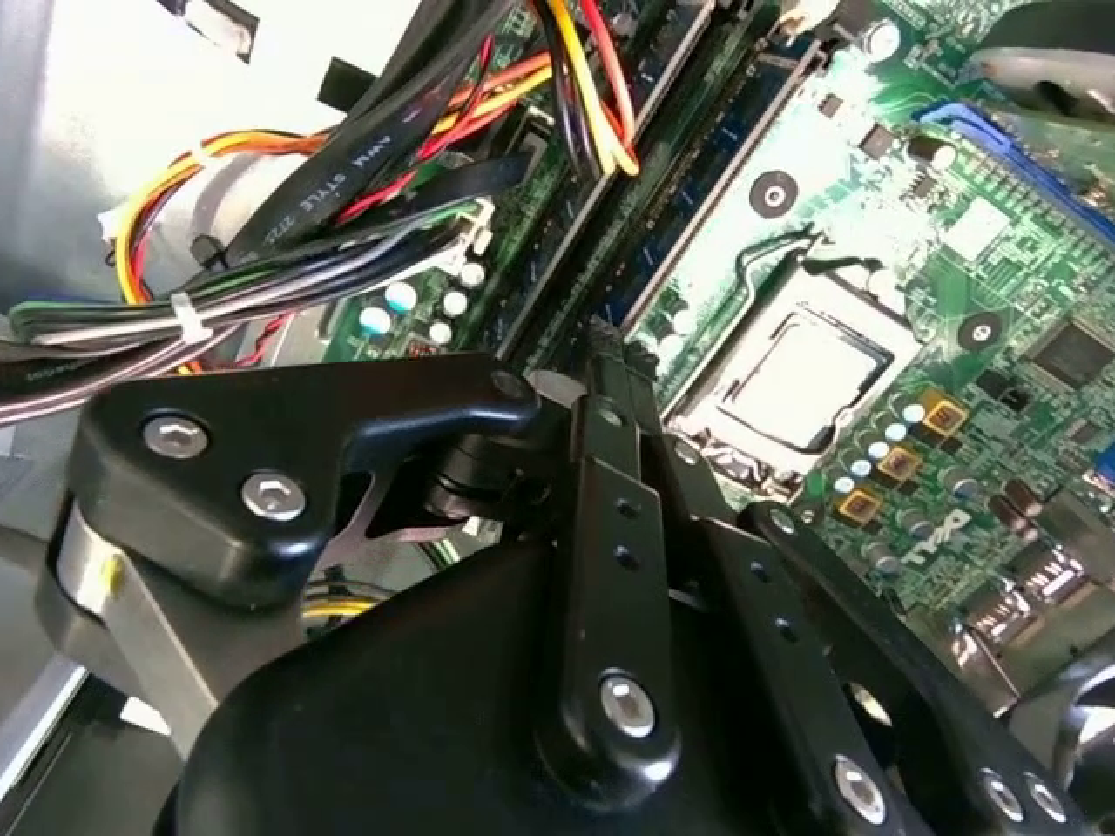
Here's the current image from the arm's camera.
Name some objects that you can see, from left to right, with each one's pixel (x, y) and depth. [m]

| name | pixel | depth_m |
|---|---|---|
| bundled cable | [368, 209] | 0.116 |
| blue cable | [962, 119] | 0.147 |
| green motherboard | [1000, 417] | 0.206 |

